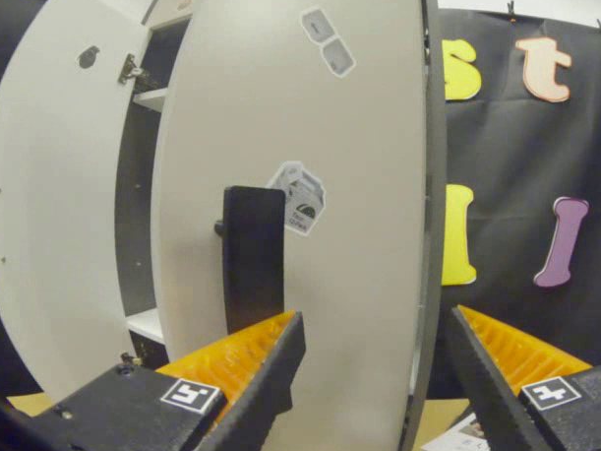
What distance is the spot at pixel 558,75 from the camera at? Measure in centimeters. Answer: About 60.5 cm.
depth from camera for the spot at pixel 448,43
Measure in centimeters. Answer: About 74.9 cm.
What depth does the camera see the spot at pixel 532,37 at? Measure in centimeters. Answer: About 63.4 cm.
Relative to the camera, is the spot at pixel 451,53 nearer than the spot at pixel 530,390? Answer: No.
